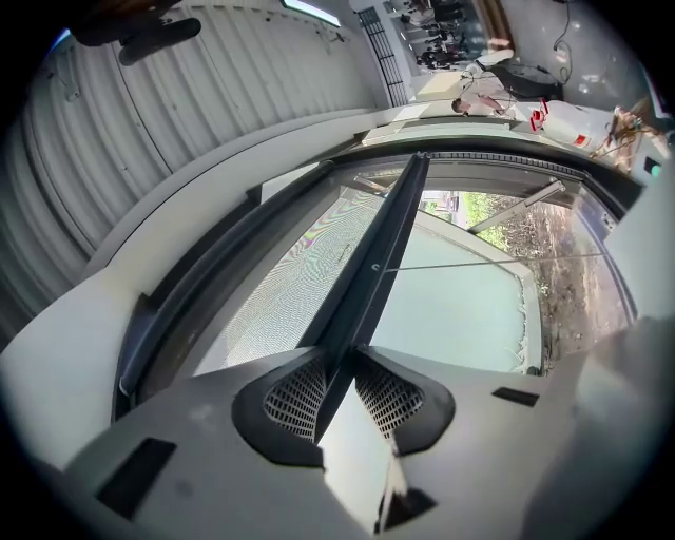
Operator: I'd like to know the distance between the bar near <385, 244> and pixel <245, 289>. (Unit: metres)
Robot: 0.322
Operator: i need the depth for pixel <401, 391>
(Unit: metres)
Robot: 0.064
Operator: Estimate the distance between the camera and the bar near <385, 244>. (Unit: metres)
Robot: 0.147
